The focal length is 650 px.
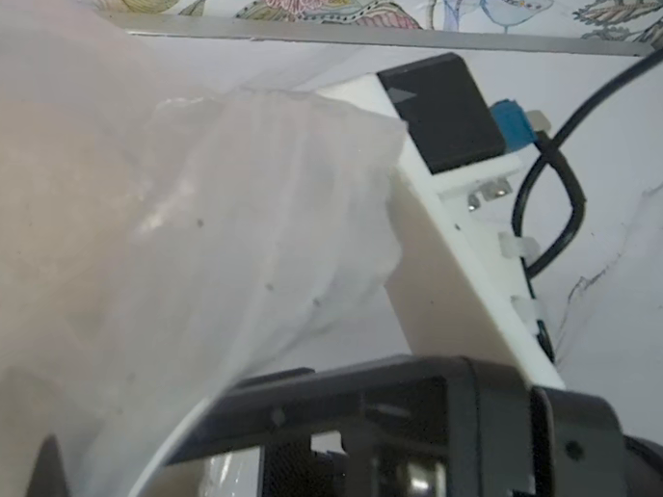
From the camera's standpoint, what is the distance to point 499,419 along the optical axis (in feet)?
0.472

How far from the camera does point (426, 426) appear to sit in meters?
0.139

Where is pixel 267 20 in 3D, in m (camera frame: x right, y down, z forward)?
(-0.051, -0.189, 0.581)

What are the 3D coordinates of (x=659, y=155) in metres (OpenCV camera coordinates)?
(0.263, -0.084, 0.690)

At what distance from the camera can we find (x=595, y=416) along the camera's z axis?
6.18 inches

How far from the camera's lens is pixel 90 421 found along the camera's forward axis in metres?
0.095

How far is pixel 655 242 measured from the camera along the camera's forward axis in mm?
618

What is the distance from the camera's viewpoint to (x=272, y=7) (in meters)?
0.577

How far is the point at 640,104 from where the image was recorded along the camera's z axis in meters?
0.729

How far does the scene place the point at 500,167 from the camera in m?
0.194

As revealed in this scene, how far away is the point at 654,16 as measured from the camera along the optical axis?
2.678 ft

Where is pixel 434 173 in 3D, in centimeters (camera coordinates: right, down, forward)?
(2.4, -1.9, 18.6)
